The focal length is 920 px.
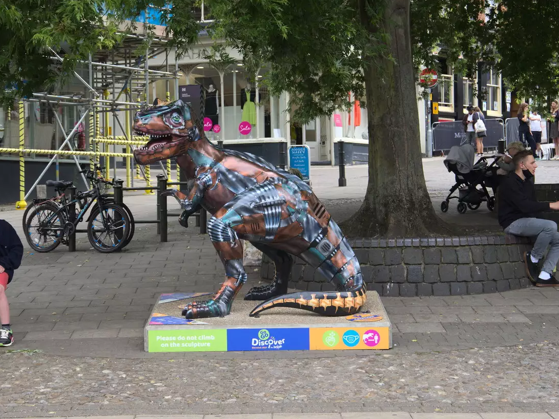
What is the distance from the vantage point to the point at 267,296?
8180mm

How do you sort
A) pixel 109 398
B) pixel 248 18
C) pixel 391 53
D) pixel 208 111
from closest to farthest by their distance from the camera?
pixel 109 398
pixel 248 18
pixel 391 53
pixel 208 111

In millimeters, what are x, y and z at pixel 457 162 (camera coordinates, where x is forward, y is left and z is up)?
(16493, -3172, 838)

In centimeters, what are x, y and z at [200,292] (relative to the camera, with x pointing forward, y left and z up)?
(947, 82, -86)

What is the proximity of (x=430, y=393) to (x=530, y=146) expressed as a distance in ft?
75.5

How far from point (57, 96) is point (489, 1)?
9954 millimetres

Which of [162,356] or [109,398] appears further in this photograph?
[162,356]

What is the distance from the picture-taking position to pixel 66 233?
44.1ft

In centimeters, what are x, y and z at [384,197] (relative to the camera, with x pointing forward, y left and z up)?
(1076, -123, 14)

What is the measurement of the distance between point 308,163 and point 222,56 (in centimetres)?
1129

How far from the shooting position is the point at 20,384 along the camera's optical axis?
6.45 m

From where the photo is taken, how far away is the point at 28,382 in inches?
256

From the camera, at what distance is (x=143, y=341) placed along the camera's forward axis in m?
7.57

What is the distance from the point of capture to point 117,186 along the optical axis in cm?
1366

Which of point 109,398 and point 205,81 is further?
point 205,81

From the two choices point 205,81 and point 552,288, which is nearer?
point 552,288

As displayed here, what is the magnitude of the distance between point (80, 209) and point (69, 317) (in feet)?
16.3

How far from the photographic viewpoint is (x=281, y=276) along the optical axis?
26.7ft

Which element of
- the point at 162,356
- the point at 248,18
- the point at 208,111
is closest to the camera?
the point at 162,356

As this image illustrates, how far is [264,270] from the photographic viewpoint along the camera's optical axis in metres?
10.1

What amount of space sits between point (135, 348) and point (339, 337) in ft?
5.47

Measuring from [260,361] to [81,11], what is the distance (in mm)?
2978

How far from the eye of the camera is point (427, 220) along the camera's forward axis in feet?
35.2
